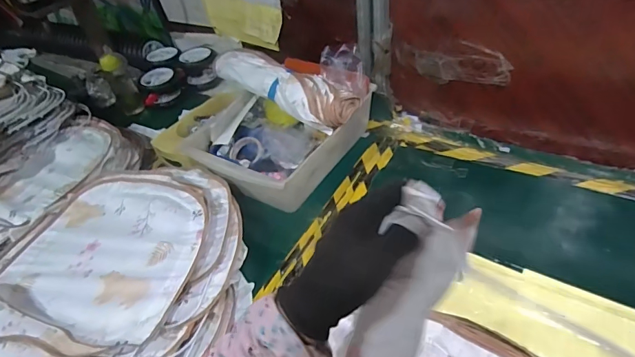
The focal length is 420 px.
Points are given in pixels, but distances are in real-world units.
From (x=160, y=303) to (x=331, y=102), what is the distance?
0.55 meters

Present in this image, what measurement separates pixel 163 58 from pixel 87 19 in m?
0.31

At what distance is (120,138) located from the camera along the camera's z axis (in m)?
1.08

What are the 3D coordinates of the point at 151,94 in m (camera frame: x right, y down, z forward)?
(-0.554, -0.282, 1.401)

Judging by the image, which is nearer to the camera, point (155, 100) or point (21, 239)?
point (21, 239)

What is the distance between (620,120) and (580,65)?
0.521ft

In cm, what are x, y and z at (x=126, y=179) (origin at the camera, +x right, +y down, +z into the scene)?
(-45.6, 0.2, 99.9)

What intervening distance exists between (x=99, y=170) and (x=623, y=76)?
117.1 cm

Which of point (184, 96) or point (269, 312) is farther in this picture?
point (184, 96)

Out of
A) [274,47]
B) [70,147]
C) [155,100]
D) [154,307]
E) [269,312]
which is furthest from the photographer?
[155,100]

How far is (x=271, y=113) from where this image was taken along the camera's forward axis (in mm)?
1163

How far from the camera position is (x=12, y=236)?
0.88m

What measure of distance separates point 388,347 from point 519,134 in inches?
34.91

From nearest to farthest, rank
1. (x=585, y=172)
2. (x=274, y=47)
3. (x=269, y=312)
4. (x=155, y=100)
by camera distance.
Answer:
1. (x=269, y=312)
2. (x=585, y=172)
3. (x=274, y=47)
4. (x=155, y=100)

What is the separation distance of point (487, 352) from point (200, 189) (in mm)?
656

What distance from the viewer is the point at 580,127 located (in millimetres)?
976

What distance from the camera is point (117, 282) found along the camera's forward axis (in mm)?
777

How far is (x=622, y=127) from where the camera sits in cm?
92.2

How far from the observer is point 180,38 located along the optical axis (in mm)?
1552

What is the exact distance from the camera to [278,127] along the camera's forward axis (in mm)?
1074

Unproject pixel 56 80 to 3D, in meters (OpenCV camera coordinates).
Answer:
(-0.935, -0.351, 1.499)

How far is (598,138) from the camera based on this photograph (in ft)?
3.17

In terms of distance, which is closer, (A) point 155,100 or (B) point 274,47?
(B) point 274,47
